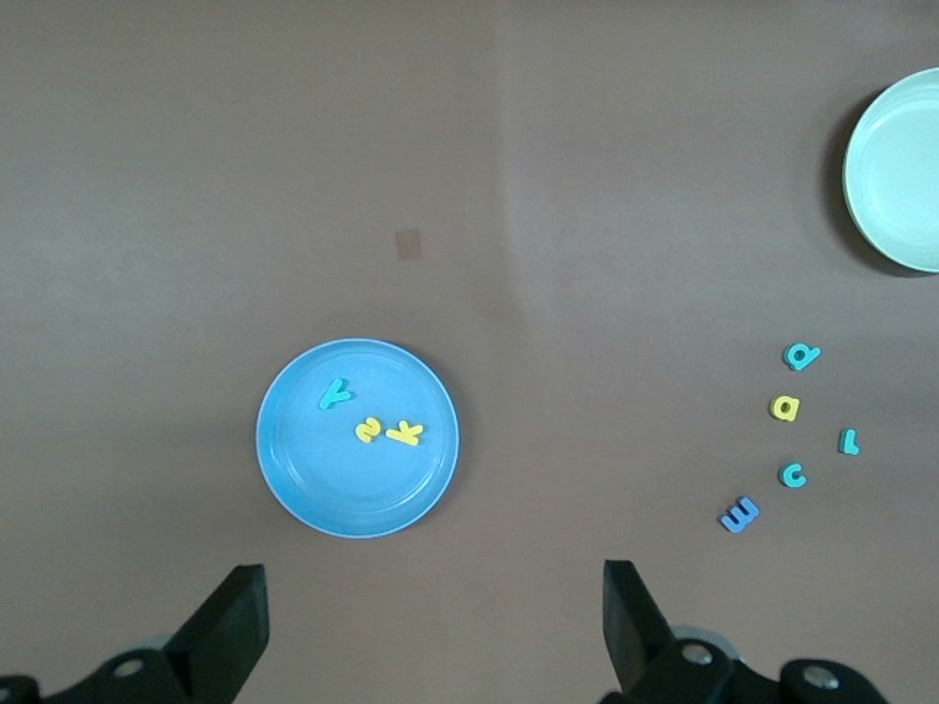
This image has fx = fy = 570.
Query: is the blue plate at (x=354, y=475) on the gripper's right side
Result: No.
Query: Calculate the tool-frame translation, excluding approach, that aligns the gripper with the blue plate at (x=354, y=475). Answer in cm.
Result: Left by 11.2cm, down by 9.3cm.
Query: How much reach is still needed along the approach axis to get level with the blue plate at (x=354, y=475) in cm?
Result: 40.7cm.
